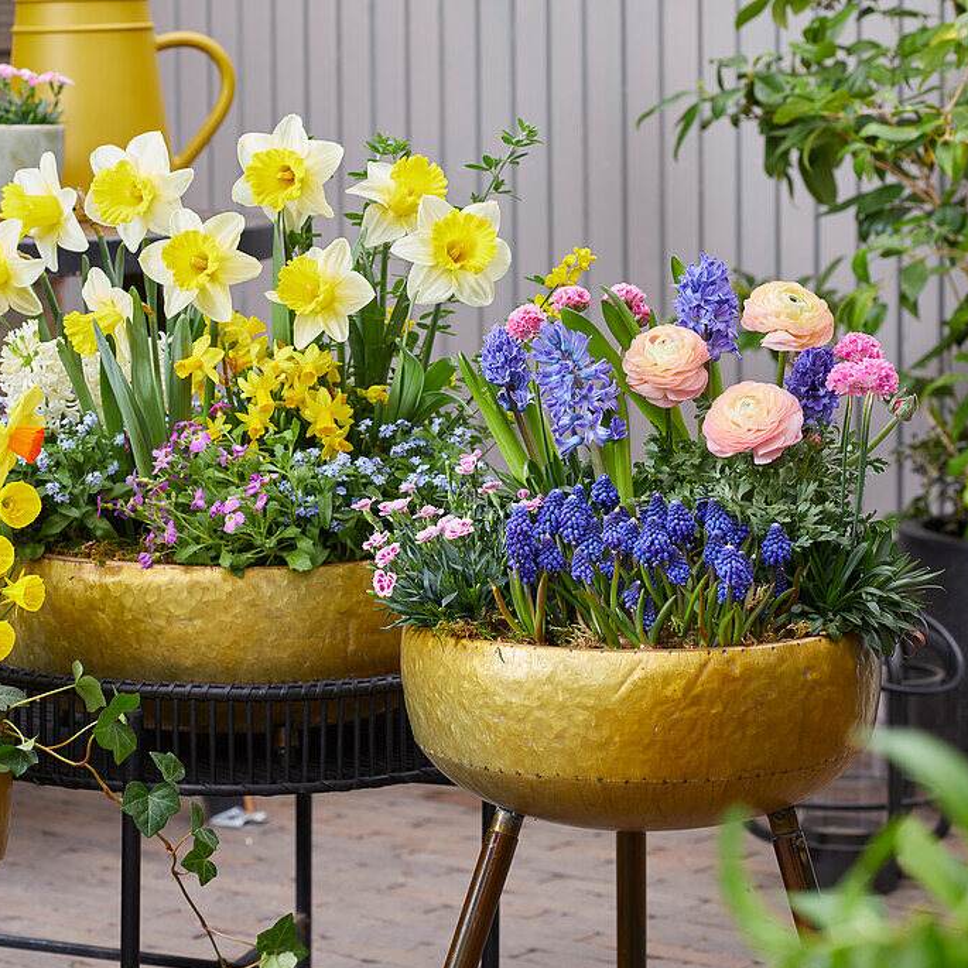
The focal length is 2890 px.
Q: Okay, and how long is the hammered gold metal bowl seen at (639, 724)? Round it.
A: about 35 centimeters
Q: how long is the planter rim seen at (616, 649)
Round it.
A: about 35 centimeters
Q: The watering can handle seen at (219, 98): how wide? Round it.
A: about 10 centimeters
